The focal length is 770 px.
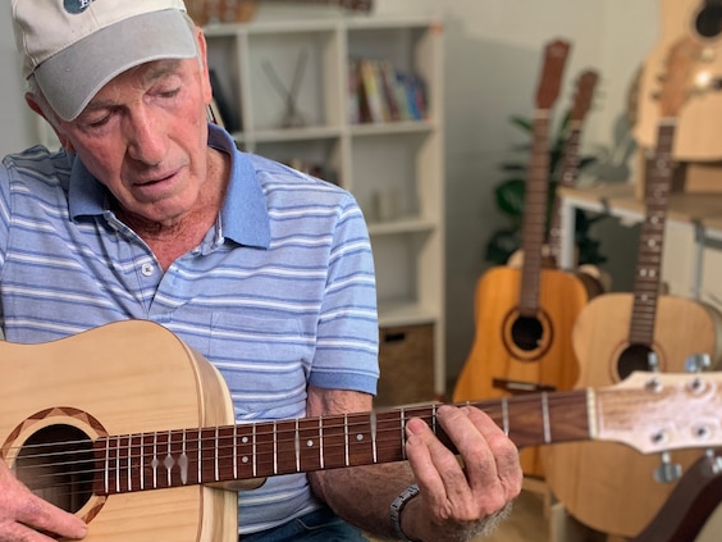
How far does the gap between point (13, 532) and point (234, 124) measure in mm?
2279

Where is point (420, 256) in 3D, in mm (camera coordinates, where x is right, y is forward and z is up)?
(244, 3208, 58)

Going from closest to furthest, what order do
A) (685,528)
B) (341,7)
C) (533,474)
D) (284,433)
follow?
1. (284,433)
2. (685,528)
3. (533,474)
4. (341,7)

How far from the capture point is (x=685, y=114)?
211 cm

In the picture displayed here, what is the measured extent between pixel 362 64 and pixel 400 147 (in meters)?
0.46

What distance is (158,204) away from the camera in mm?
1012

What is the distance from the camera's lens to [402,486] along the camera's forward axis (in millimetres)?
1011

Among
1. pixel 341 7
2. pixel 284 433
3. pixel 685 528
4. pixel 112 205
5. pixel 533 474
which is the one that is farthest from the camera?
pixel 341 7

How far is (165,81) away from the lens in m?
0.96

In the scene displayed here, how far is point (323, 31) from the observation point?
296 cm

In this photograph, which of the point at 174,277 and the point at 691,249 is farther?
the point at 691,249

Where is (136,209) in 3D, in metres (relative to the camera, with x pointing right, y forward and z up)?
(-0.30, 1.03, 0.08)

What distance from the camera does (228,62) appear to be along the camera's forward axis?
295cm

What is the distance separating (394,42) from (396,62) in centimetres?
8

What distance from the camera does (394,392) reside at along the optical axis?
302 centimetres

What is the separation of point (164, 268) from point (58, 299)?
160 mm

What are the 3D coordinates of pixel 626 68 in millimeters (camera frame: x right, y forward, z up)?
(1063, 3161, 812)

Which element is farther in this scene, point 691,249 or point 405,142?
point 405,142

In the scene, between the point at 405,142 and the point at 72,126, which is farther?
the point at 405,142

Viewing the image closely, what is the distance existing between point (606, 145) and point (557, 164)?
40 centimetres

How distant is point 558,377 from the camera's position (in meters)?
2.20

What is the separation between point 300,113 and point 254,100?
0.19 metres

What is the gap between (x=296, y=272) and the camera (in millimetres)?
1059
